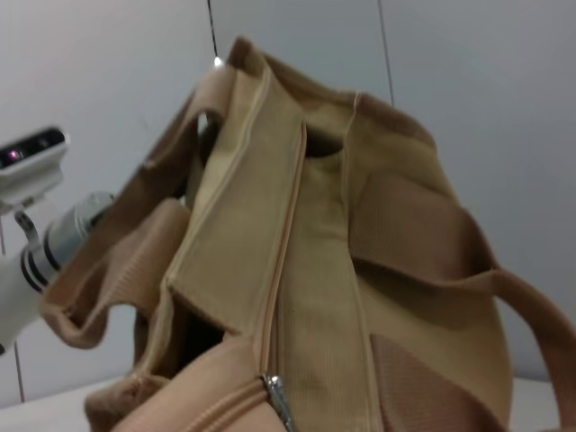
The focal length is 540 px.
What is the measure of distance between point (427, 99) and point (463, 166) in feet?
0.329

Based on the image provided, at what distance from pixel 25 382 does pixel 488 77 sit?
30.76 inches

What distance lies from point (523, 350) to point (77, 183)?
26.48 inches

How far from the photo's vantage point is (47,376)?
33.55 inches

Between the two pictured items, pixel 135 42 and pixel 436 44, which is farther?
pixel 135 42

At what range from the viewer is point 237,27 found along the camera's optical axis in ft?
3.168

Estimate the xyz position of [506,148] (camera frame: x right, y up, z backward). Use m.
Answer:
(0.246, 0.081, -0.638)

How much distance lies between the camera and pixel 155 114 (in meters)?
0.923

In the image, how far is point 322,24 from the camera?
82.2cm

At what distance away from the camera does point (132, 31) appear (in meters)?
0.906

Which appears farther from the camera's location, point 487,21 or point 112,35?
point 112,35

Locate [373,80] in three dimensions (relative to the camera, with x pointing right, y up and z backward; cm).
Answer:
(11.1, 19.1, -76.4)

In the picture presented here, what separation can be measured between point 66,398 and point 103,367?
0.088 m

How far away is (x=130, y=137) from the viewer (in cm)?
89.6

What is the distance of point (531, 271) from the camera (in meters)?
0.636

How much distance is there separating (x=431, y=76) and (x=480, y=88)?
7.0 centimetres

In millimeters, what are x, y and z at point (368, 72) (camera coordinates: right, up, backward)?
(105, 204, -769)

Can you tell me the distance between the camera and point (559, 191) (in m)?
0.601

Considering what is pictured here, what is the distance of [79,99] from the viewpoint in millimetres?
850

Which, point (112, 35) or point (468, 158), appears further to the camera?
point (112, 35)

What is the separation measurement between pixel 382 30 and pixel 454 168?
0.713 ft
